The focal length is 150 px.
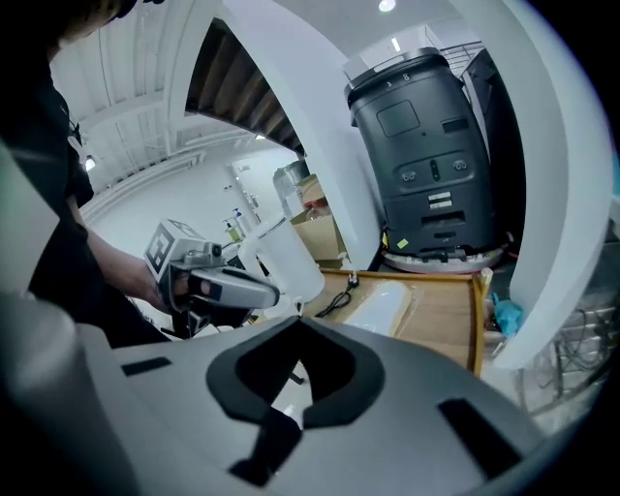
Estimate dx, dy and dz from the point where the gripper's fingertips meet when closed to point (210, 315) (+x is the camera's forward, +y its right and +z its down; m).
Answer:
(0.060, -0.116, 0.038)

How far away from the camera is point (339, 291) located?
1.356ft

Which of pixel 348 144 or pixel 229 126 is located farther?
pixel 229 126

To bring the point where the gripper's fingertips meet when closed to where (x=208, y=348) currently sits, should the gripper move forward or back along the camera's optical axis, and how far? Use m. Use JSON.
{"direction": "back", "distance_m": 0.051}

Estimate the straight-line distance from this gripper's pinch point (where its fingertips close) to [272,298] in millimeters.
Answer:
43

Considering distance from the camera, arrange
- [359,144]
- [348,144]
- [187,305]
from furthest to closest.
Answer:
[359,144] → [348,144] → [187,305]

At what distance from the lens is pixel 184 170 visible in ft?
7.613

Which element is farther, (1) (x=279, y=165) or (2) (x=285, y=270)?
(1) (x=279, y=165)

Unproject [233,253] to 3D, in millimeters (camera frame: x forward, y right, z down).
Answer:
(613, -304, 27)

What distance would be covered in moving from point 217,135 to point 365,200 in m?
2.883

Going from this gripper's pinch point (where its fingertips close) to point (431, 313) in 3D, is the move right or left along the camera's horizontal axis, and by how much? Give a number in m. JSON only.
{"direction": "right", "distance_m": 0.257}

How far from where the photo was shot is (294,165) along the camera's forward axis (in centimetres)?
180.4

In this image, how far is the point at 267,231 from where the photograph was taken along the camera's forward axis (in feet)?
1.166

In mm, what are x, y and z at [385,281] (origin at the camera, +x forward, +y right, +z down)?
(335, 206, 86)

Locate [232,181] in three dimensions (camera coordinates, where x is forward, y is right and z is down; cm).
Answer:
(296.6, -159.4, -148.1)

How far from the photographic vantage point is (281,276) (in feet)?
1.316

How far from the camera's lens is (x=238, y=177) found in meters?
3.057

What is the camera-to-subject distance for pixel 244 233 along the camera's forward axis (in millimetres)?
931

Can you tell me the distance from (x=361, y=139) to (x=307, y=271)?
1.123m

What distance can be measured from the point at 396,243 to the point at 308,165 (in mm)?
1228

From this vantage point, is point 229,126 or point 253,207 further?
point 253,207

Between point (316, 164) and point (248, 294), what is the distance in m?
0.707

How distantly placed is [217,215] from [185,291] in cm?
318.8

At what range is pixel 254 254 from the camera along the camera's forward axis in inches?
13.88

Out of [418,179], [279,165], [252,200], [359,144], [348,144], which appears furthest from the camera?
[279,165]

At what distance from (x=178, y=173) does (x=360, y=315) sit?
366.5 centimetres

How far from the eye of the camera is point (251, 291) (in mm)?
138
